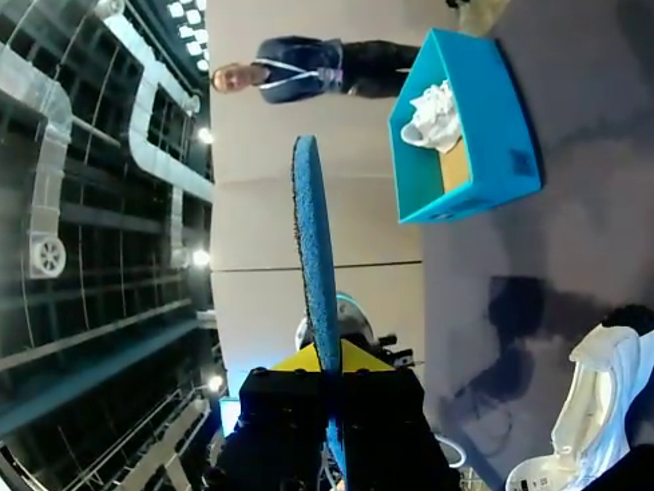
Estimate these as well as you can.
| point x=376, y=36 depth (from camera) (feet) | 5.0 |
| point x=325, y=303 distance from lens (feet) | 0.3 |
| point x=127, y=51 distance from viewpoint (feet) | 9.0 |
